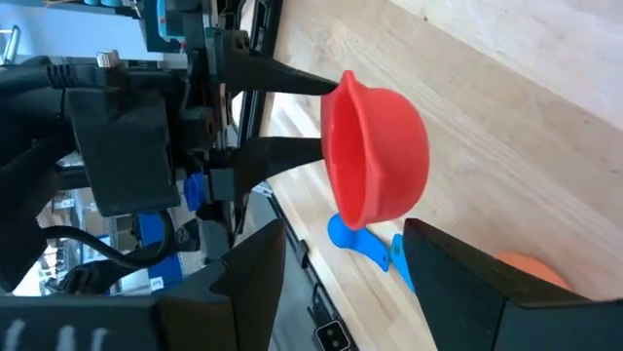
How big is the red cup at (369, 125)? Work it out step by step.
True size ~ 5.8 cm
Edges: (355, 76), (395, 217)
Size in pixels = sqrt((395 - 355)**2 + (217 - 76)**2) = 147 px
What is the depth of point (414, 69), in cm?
31.0
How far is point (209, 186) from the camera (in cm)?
19.2
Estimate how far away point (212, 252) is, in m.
0.20
